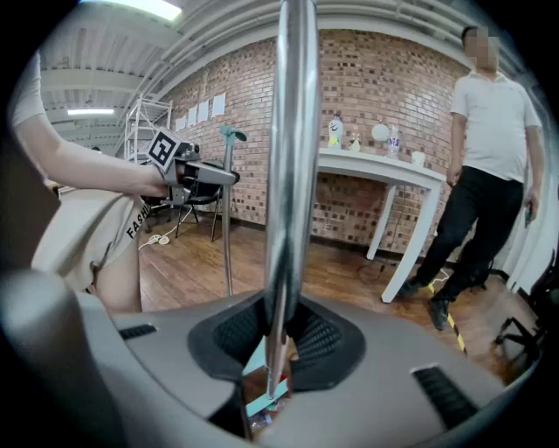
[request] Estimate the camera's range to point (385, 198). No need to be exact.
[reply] Close to 90cm.
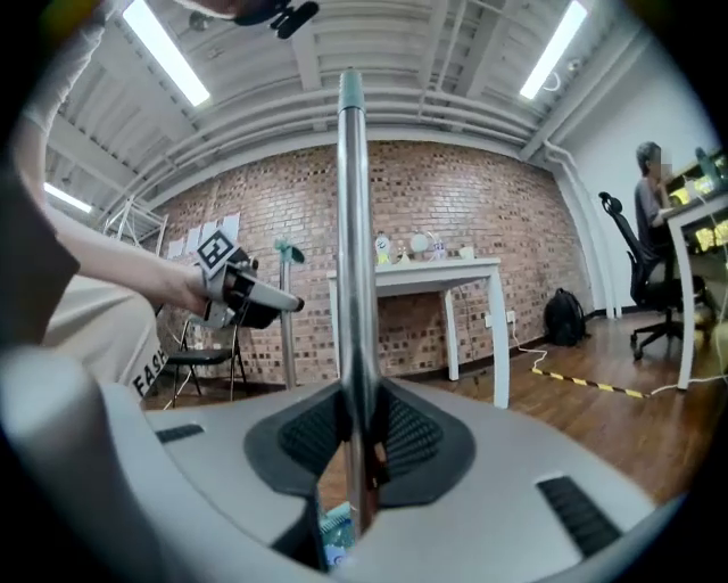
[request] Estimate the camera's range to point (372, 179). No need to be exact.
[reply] Close to 148cm.
